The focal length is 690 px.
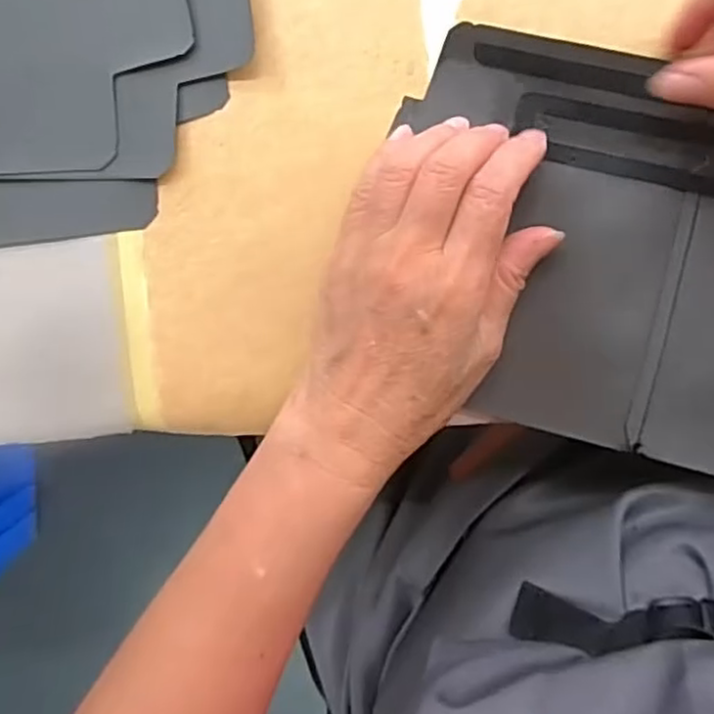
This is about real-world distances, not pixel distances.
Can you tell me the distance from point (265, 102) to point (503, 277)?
0.142 meters

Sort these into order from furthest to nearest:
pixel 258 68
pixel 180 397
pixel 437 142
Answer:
pixel 180 397, pixel 258 68, pixel 437 142

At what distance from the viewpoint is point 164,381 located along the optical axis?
359 millimetres

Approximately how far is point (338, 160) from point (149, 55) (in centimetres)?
10.7

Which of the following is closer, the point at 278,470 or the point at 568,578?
the point at 278,470

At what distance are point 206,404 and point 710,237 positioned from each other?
249 mm

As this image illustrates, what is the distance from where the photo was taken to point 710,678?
218mm

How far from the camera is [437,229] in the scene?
27.1cm

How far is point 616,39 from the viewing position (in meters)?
0.279

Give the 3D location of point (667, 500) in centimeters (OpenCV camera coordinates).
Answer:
(14.4, 6.2, 33.3)

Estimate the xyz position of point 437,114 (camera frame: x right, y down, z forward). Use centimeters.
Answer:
(3.8, -11.3, 30.2)

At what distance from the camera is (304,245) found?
1.089ft

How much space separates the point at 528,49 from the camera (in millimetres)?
282

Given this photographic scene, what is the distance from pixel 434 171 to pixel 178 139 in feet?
0.462

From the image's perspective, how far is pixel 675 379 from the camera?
1.014 ft

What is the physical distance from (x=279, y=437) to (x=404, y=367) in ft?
0.206

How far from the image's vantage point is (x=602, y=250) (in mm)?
305

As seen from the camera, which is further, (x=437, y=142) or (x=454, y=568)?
(x=454, y=568)

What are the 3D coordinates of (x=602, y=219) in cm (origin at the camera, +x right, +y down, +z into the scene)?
(11.1, -6.3, 30.1)

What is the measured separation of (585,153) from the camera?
294mm

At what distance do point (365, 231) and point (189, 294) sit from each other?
0.107 m

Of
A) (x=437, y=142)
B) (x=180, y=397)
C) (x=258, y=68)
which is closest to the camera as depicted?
(x=437, y=142)

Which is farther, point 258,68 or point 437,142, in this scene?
point 258,68
